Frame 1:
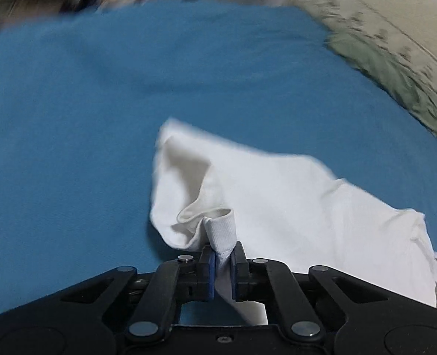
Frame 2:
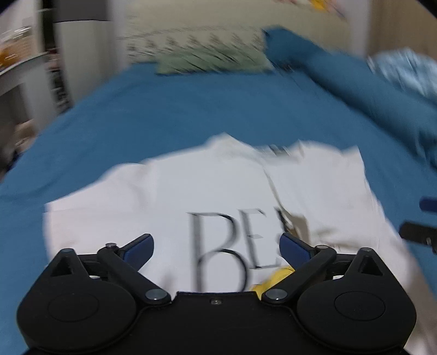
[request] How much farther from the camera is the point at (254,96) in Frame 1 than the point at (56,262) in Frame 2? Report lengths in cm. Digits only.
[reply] 30.8
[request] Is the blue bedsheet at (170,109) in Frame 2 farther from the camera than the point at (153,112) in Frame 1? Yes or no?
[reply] yes
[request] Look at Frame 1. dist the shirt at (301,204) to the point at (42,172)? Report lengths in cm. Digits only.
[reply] 22.9
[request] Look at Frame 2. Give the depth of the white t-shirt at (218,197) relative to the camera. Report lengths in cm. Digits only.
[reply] 29.4
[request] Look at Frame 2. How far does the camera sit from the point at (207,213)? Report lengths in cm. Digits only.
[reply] 27.1
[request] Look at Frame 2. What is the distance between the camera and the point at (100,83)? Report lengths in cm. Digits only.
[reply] 111.0
